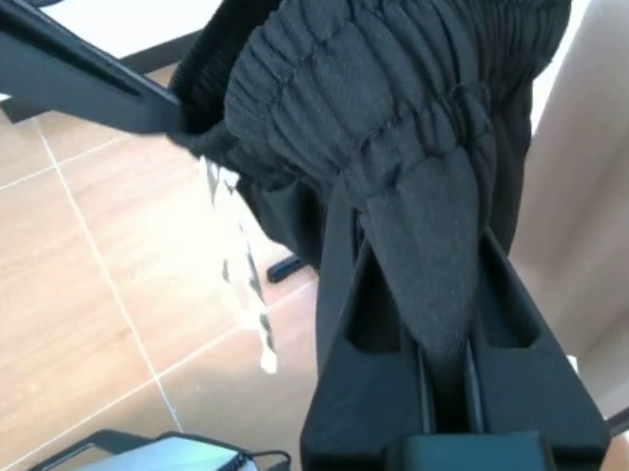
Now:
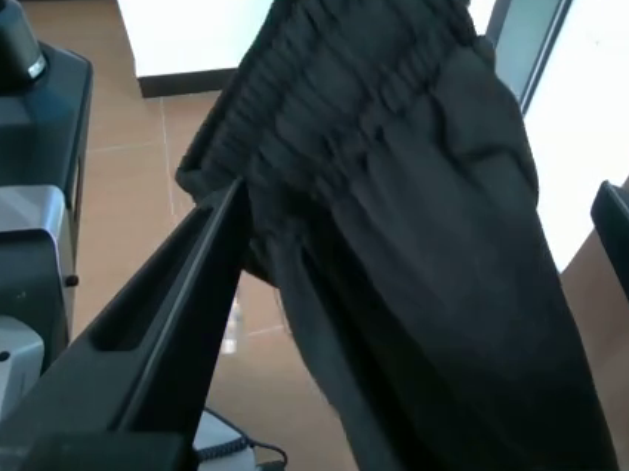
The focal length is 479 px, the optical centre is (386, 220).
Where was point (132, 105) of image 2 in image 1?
[3, 134]
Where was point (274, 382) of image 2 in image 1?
[255, 381]
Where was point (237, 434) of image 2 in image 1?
[233, 452]
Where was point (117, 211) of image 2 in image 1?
[28, 256]
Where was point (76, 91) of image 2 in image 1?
out of view
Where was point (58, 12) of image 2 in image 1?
out of view
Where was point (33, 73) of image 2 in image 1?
out of view
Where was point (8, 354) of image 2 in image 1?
out of view
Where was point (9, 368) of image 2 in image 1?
out of view
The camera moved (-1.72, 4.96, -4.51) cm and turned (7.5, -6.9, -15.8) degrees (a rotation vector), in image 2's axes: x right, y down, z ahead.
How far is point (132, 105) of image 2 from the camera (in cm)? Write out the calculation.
Same point in image 1: (3, 134)
Lens distortion: too large to triangulate
Depth by eye ≈ 166.3 cm
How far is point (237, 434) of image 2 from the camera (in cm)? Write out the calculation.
Same point in image 1: (233, 452)
Lens distortion: small
Without the rotation = (233, 452) rotated by (-7.5, 6.9, 15.8) degrees = (219, 477)
Disparity in y = 477 − 434 = 43 px
Pixels from centre = 477 − 220 = 257 px
Depth = (focal length × move down − pixels from centre × move ahead) / disparity = (479 × 4.96 − 257 × (-4.51)) / 43 = (2375.84 − (-1159.07)) / 43 = 3534.91 / 43 = 82.2 cm
